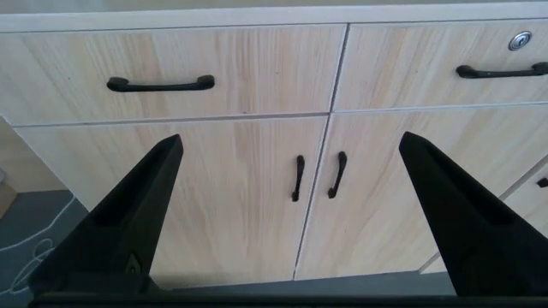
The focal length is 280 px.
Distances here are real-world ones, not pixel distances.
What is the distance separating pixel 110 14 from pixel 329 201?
1.820 feet

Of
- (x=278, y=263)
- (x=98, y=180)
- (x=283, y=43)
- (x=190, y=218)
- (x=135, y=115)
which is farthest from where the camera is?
(x=278, y=263)

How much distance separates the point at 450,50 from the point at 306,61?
207 millimetres

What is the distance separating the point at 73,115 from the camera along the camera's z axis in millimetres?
385

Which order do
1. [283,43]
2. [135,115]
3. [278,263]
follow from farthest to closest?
[278,263] > [135,115] > [283,43]

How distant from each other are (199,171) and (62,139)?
215 millimetres

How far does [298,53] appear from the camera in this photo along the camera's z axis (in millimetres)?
346

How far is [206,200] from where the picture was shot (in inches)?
24.05

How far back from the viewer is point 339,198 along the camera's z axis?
2.191 feet

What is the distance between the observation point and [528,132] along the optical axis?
579 mm

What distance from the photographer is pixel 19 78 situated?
1.091 ft

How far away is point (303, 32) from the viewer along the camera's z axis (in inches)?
12.84

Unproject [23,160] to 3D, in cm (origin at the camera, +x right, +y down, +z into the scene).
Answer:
(-103.4, 2.9, 115.4)

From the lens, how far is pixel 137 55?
0.323 metres

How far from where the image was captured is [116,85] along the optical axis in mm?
344

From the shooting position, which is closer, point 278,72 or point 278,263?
point 278,72

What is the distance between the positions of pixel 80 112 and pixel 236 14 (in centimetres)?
25.7

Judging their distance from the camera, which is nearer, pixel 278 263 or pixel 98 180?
pixel 98 180

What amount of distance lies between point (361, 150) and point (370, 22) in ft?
0.833

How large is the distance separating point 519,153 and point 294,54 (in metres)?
0.632

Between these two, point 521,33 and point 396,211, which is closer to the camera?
point 521,33

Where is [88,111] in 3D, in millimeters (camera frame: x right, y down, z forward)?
(-253, -58, 383)

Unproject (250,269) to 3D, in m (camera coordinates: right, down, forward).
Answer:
(-0.084, 0.449, 1.074)
